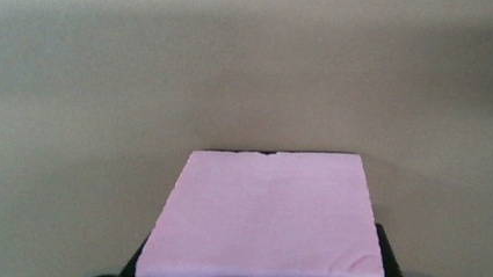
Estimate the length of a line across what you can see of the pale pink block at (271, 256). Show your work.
Real span ~ 6.3 cm
Opposite edges: (140, 256), (379, 256)
Apparent span = 379 - 140 = 239 px
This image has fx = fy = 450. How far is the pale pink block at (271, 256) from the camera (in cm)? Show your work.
Depth = focal length * real span / apparent span = 450 * 6.3 / 239 = 11.9 cm
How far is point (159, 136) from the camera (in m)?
0.17
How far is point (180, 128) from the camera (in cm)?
16.4
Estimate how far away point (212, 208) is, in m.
0.14
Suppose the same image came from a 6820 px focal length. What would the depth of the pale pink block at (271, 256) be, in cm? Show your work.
Depth = focal length * real span / apparent span = 6820 * 6.3 / 239 = 179.8 cm
